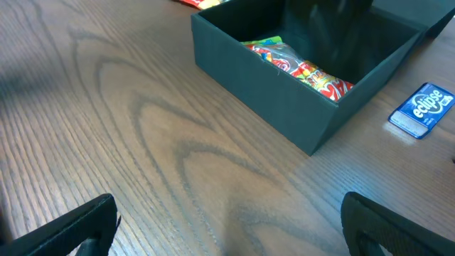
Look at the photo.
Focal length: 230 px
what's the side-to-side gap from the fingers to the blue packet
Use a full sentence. The horizontal offset in the image from the tool tip to the blue packet is 21.2 centimeters right.
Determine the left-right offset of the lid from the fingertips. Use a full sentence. The TCP must translate sideways to align with the lid, by 24.9 centimeters right.
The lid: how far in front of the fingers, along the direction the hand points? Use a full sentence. In the gripper's forward direction, the gap from the tips to the lid measures 24.0 centimeters.
